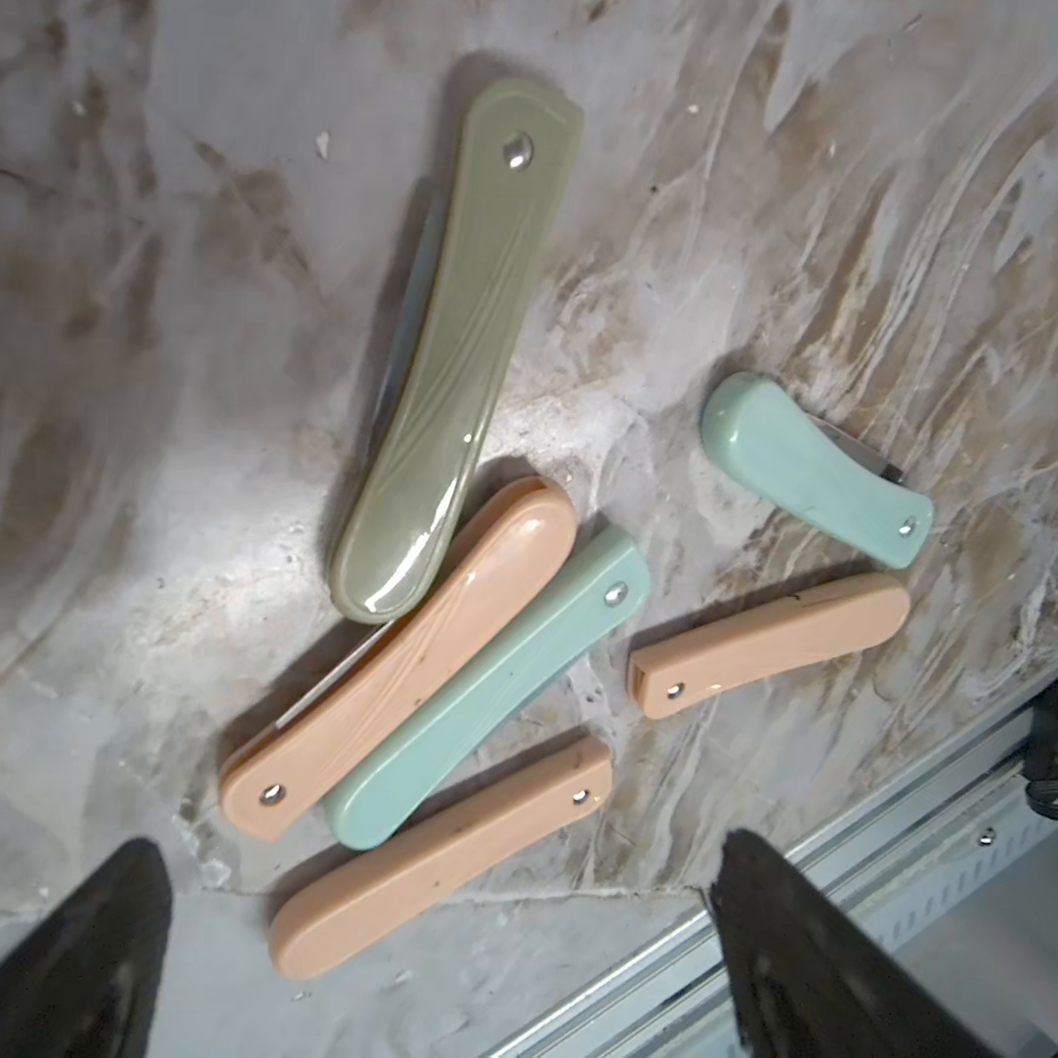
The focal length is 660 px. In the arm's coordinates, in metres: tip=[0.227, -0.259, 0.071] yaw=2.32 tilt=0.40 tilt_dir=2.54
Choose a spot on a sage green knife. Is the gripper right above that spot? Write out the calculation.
Sage green knife: pixel (523, 127)
Going straight down, the gripper lands at: (346, 651)
Gap right in the image: about 0.035 m
Gap up in the image: about 0.095 m
Image right, in the arm's axes = (cos(yaw), sin(yaw)) = (cos(2.32), sin(2.32)) = (-0.681, 0.732)
Image up, in the arm's axes = (-sin(yaw), cos(yaw)) = (-0.732, -0.681)
Move = gap right * image right + gap up * image up = 0.035 * (-0.681, 0.732) + 0.095 * (-0.732, -0.681) = (-0.093, -0.039) m
Target = tip + move = (0.227, -0.259) + (-0.093, -0.039) = (0.134, -0.298) m
Distance to move = sqrt((-0.093)^2 + (-0.039)^2) = 0.101 m
Lined up (within 0.02 m)? 0.101 >= 0.02, so no
